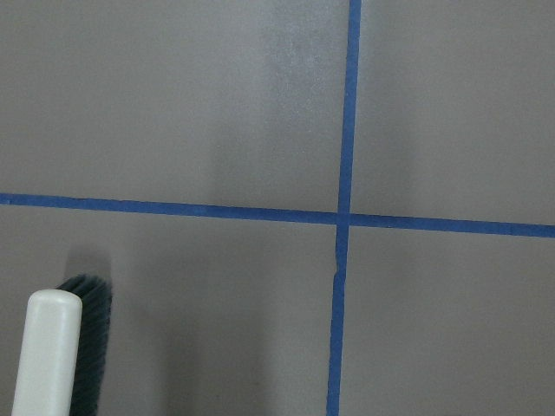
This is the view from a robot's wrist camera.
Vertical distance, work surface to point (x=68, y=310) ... 4 cm
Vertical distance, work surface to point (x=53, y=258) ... 0 cm
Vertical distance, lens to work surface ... 33 cm
